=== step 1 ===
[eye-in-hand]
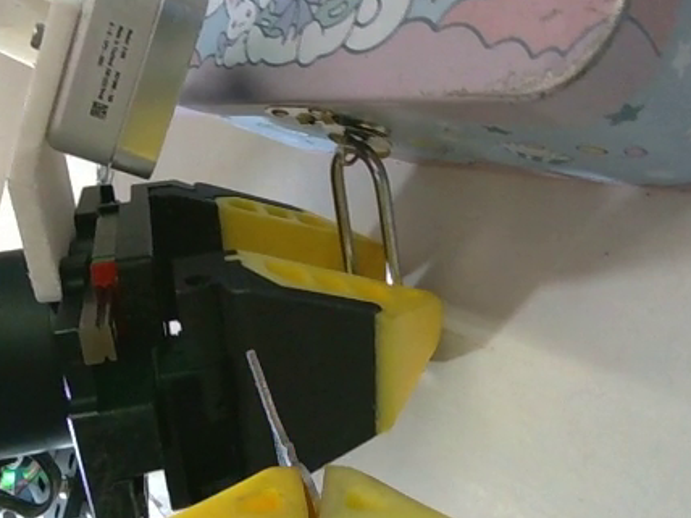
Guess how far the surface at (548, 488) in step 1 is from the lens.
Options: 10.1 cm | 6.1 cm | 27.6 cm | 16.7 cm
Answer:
16.7 cm
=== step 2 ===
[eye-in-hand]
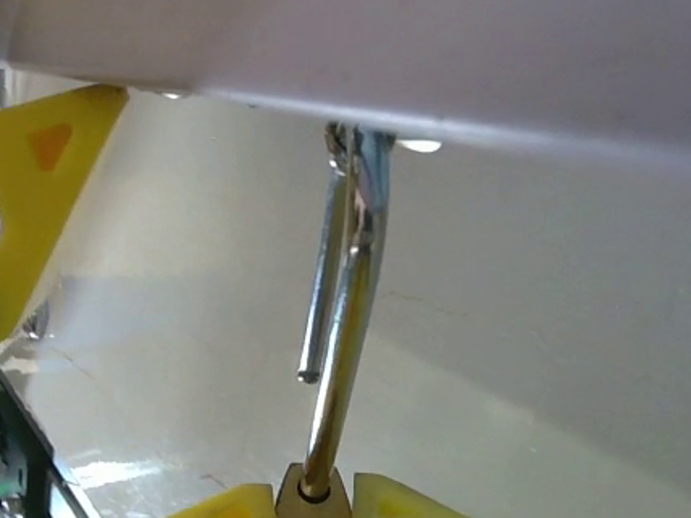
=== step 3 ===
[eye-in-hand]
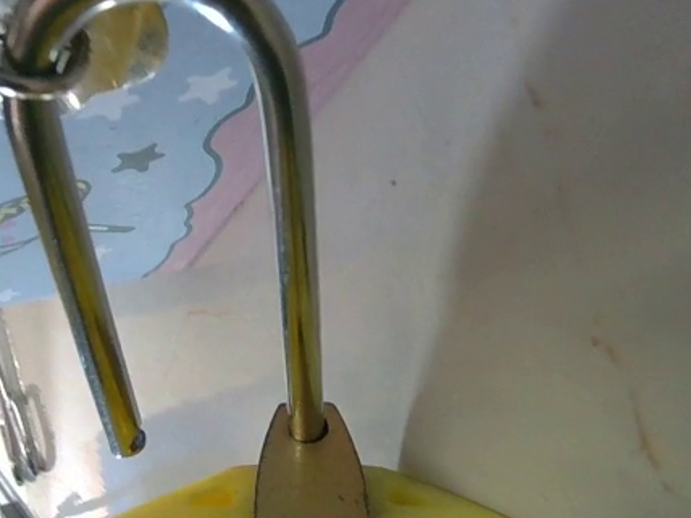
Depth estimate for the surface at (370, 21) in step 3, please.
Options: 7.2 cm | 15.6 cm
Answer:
7.2 cm
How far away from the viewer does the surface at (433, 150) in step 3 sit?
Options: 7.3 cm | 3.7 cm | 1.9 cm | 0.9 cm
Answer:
7.3 cm
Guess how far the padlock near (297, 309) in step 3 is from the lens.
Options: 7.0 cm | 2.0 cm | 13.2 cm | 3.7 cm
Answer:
7.0 cm
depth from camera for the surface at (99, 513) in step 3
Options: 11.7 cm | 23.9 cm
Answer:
23.9 cm
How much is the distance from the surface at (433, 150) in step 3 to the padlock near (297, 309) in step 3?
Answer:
2.3 cm
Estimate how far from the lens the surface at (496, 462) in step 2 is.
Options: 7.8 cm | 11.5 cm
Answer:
11.5 cm
